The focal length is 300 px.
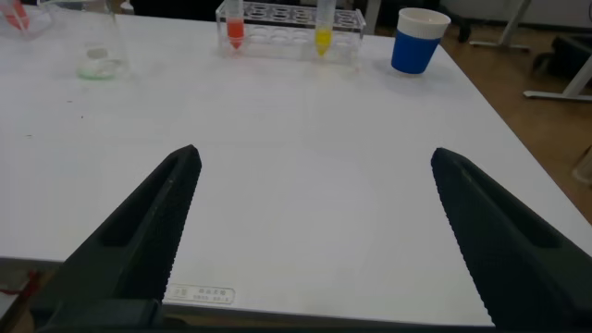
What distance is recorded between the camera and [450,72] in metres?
0.528

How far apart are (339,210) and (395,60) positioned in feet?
1.110

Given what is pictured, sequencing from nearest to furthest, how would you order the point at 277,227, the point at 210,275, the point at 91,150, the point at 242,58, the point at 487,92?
1. the point at 210,275
2. the point at 277,227
3. the point at 91,150
4. the point at 242,58
5. the point at 487,92

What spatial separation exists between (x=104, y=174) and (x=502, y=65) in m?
2.940

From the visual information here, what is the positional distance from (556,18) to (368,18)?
9.433 ft

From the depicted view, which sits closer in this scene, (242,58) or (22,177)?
(22,177)

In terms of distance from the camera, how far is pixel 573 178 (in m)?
1.442

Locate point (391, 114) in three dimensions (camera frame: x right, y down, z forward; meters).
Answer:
(0.136, -0.077, 0.415)

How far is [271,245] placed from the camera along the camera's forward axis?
0.833 feet

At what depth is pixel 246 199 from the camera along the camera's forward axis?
288 millimetres

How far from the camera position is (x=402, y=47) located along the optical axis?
1.572ft

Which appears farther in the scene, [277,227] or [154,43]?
[154,43]

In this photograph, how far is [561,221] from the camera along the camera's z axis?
0.294 metres

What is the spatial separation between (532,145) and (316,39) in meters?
1.693

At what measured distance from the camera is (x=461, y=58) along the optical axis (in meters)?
2.438

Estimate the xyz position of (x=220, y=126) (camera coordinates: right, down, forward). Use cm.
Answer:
(-9.0, -5.4, 37.0)

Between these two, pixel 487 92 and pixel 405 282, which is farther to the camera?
pixel 487 92

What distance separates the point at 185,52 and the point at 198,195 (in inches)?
13.22

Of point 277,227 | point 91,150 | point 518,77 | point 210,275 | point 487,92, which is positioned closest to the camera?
point 210,275

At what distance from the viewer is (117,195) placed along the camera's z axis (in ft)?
0.918

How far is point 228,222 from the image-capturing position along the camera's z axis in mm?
267

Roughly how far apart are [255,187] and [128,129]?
7.02 inches

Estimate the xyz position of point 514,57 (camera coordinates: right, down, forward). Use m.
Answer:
(1.884, -0.954, 2.531)
